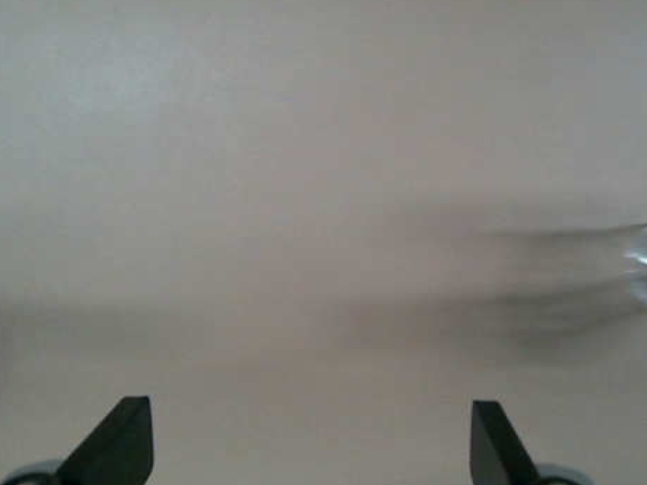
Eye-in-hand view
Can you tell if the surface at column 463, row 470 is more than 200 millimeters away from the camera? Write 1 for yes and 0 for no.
1
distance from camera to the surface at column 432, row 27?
Approx. 367 millimeters.
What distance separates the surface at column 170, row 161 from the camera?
Approx. 398 millimeters.
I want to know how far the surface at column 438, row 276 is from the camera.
Approx. 400 millimeters.
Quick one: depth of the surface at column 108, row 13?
Approx. 381 millimeters.
